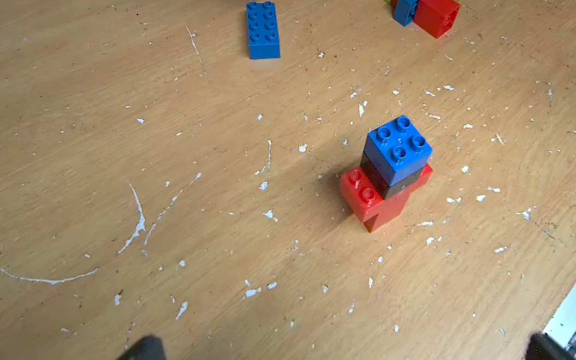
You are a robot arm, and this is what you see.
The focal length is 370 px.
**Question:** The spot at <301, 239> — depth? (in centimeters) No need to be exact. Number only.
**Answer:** 30

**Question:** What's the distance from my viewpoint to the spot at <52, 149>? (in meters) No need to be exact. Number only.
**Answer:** 0.34

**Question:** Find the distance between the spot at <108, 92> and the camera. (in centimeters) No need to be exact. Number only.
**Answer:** 37

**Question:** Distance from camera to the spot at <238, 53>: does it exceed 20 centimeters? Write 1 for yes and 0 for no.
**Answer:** 1

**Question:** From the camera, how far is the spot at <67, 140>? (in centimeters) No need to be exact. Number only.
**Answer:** 34

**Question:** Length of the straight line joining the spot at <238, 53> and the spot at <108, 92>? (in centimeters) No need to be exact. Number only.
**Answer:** 13

